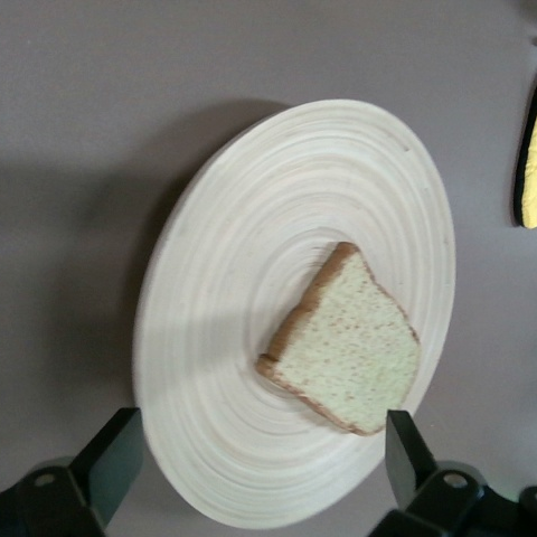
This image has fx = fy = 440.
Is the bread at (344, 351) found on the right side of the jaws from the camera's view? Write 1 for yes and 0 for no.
1
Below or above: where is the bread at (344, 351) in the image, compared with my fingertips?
above
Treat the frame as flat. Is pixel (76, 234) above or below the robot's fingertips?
above
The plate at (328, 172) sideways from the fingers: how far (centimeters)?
3.6 cm to the right
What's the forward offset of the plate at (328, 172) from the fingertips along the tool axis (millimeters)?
147 mm
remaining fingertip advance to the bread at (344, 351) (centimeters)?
16.9 cm
